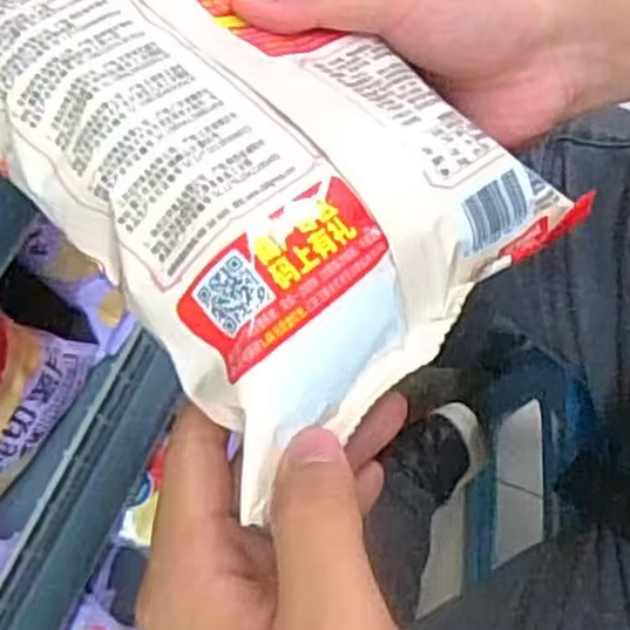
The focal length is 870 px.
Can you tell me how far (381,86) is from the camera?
28.7 cm

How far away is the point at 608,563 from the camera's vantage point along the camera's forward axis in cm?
46.3

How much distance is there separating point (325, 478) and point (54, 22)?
16.2cm

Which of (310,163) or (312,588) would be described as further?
(310,163)

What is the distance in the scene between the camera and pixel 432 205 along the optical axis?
26.5 centimetres

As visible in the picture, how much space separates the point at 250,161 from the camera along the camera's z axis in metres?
0.250

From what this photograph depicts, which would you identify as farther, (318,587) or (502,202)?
(502,202)

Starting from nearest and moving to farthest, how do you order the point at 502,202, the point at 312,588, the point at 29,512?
the point at 312,588 → the point at 502,202 → the point at 29,512

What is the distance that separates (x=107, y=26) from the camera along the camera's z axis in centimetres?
27.0

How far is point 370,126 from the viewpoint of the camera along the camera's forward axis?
0.272m

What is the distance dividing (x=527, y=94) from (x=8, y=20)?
0.600 ft

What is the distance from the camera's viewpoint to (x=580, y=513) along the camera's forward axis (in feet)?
1.664

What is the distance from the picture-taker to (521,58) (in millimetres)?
308

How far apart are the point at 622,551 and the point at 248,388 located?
0.305 metres

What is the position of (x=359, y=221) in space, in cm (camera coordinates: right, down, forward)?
(1.3, -2.8, 25.2)

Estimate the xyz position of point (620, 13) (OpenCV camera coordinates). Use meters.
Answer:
(0.118, -0.116, 0.312)

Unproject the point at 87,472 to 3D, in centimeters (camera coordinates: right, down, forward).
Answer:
(-14.6, 9.9, 60.8)

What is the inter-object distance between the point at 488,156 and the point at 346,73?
57 millimetres

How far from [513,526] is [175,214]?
0.892 m

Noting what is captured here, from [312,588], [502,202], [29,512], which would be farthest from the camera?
[29,512]

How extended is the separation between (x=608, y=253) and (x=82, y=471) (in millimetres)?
369

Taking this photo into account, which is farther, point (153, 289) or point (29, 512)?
point (29, 512)

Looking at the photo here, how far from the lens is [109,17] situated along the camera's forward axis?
27.2cm
